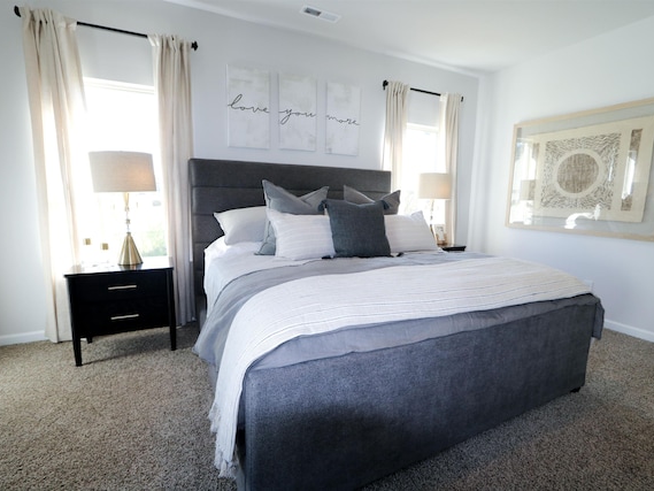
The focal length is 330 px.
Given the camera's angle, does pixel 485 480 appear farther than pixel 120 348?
No

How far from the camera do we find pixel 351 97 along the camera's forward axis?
330 centimetres

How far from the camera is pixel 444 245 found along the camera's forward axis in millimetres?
3658

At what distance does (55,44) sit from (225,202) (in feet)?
5.01

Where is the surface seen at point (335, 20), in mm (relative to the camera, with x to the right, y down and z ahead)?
(75, -1950, 2814)

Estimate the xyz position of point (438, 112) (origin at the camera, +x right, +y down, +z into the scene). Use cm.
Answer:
(133, -159, 382)

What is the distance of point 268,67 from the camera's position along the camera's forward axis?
9.75 ft

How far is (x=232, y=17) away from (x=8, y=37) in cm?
154

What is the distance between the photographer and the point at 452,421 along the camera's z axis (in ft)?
4.64

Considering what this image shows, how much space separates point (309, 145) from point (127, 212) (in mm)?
1681

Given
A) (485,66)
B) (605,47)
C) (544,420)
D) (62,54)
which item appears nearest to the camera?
(544,420)

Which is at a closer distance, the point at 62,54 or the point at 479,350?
the point at 479,350

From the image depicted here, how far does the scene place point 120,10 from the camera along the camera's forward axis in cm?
249

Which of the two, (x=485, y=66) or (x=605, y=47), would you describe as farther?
(x=485, y=66)

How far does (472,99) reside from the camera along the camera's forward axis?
13.1 feet

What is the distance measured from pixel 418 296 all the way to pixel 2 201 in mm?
2938

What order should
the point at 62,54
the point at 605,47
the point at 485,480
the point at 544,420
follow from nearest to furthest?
the point at 485,480 < the point at 544,420 < the point at 62,54 < the point at 605,47

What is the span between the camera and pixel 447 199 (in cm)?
365

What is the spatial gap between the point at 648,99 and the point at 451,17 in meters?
1.76

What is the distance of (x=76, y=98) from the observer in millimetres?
2439

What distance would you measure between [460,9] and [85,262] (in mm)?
3566

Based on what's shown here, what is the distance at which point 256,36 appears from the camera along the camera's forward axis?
2899mm

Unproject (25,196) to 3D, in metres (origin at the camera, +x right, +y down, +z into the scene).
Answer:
(-2.19, -0.36, 2.44)
